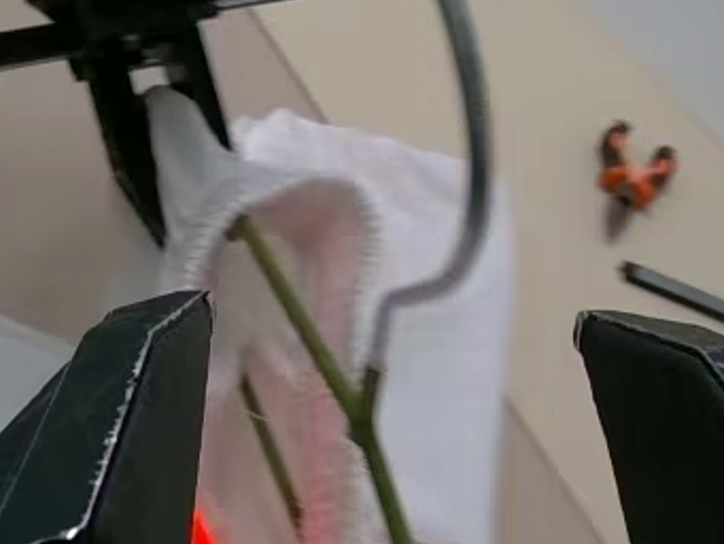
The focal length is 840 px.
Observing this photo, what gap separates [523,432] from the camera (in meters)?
0.382

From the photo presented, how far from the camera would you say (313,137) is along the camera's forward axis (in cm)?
46.7

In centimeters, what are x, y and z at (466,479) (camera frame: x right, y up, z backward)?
(4.1, -8.2, -33.8)

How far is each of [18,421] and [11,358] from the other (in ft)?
0.826

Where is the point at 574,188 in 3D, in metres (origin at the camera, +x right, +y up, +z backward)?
(0.142, 0.057, -0.568)

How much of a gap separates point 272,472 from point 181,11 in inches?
6.33

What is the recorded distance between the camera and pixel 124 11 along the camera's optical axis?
0.224 m

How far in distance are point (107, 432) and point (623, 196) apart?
54.9 centimetres

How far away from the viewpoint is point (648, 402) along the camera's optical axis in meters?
0.087

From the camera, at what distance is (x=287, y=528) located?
29.1 cm

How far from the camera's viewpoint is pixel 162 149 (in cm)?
25.1

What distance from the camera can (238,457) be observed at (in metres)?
0.299

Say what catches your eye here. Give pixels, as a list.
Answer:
- wire hanger [313, 345]

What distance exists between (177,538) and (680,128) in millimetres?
738

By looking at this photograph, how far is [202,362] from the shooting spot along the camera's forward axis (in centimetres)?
9.4
